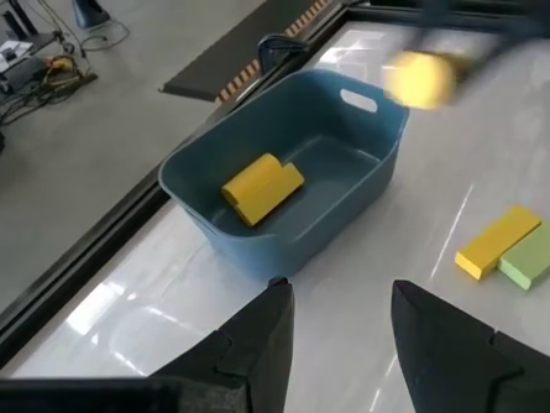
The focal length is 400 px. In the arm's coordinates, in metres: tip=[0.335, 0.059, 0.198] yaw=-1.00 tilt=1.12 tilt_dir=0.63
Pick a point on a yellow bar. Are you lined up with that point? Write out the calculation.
Yellow bar: at (496, 241)
Where the gripper would land if it went straight down: below the picture
Offset right in the picture ≈ 0.126 m
Offset up in the picture ≈ 0.157 m
Picture right, in the arm's axes = (cos(yaw), sin(yaw)) = (cos(-1.00), sin(-1.00)) = (0.540, -0.841)
Picture up, in the arm's axes = (-sin(yaw), cos(yaw)) = (0.841, 0.540)
Move = offset right × picture right + offset up × picture up = 0.126 × (0.540, -0.841) + 0.157 × (0.841, 0.540) = (0.200, -0.021) m
Target = tip + move = (0.335, 0.059) + (0.200, -0.021) = (0.535, 0.038) m
Distance to move = √(0.200² + (-0.021)²) = 0.201 m
Lined up (within 0.02 m)? 0.201 ≥ 0.02, so no
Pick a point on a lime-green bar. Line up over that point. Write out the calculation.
Lime-green bar: at (540, 252)
Where the gripper would land if it went straight down: below the picture
Offset right in the picture ≈ 0.156 m
Offset up in the picture ≈ 0.141 m
Picture right, in the arm's axes = (cos(yaw), sin(yaw)) = (cos(-1.00), sin(-1.00)) = (0.540, -0.841)
Picture up, in the arm's axes = (-sin(yaw), cos(yaw)) = (0.841, 0.540)
Move = offset right × picture right + offset up × picture up = 0.156 × (0.540, -0.841) + 0.141 × (0.841, 0.540) = (0.203, -0.055) m
Target = tip + move = (0.335, 0.059) + (0.203, -0.055) = (0.538, 0.004) m
Distance to move = √(0.203² + (-0.055)²) = 0.210 m
Lined up to begin with (within 0.02 m)? 0.210 ≥ 0.02, so no
